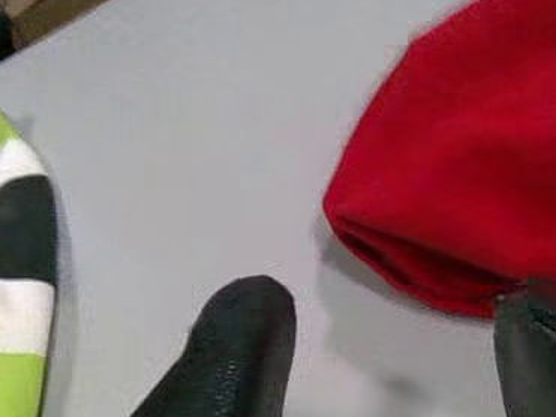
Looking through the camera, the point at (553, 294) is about 0.085 metres away.
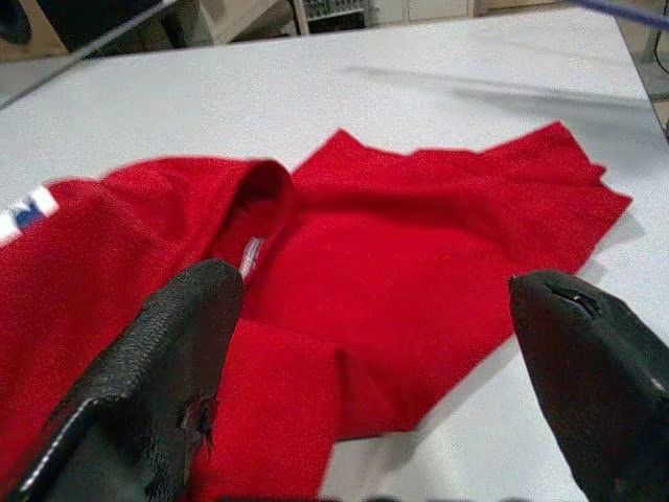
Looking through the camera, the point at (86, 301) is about 0.144 metres away.
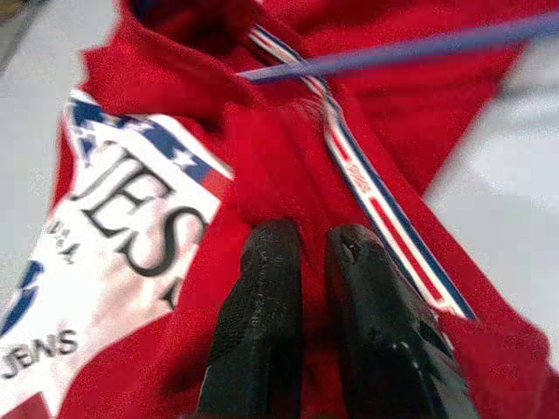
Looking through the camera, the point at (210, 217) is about 0.128 metres away.
